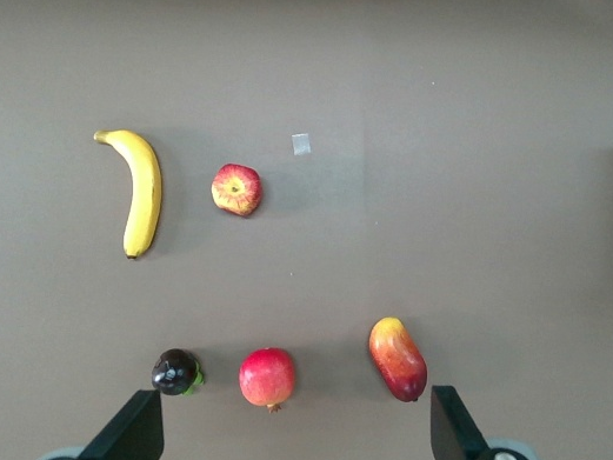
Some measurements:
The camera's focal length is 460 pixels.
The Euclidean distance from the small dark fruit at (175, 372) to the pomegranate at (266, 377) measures 13 centimeters.
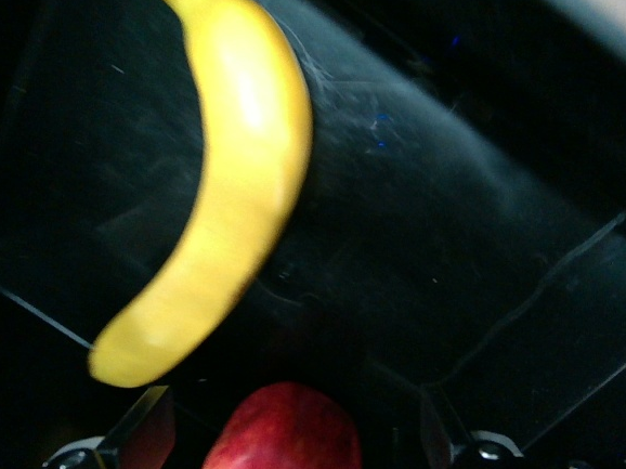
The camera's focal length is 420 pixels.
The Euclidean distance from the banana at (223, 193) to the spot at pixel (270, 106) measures 4 centimeters.
